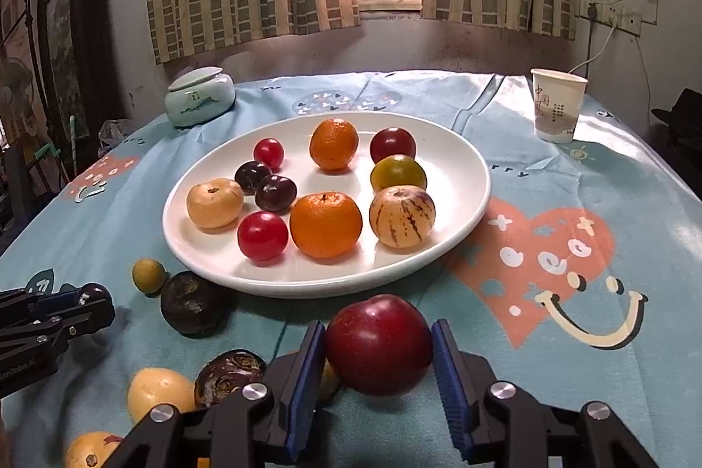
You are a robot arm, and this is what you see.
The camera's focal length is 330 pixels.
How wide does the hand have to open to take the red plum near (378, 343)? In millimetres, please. 38 mm
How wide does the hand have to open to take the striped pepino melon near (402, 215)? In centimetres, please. 3.9 cm
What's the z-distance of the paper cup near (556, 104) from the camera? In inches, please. 12.4 in
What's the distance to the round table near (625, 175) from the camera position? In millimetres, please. 264 mm
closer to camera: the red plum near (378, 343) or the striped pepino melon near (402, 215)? the red plum
